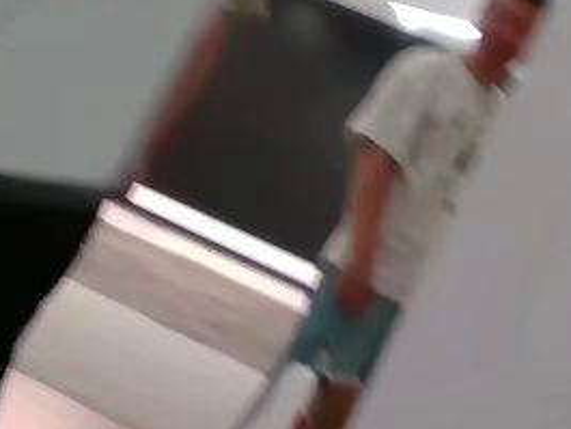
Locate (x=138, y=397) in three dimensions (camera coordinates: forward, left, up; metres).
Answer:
(3.776, 0.408, -0.516)

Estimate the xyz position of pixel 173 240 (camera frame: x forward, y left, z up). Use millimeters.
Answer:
(4624, 386, -90)

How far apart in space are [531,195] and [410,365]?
0.13 metres

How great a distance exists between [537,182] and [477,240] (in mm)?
51

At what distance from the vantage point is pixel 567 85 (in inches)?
30.08

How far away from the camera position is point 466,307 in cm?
77.4

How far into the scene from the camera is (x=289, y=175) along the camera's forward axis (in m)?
4.55

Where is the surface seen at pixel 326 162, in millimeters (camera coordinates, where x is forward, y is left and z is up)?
(4511, -140, 179)

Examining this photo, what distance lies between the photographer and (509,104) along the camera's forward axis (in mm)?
779

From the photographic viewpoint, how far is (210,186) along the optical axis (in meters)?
4.66

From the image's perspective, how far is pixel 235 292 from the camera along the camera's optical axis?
4652mm

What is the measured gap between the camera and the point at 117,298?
4.21 metres

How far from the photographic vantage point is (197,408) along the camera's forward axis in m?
3.85

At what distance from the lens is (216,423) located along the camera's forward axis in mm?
3792
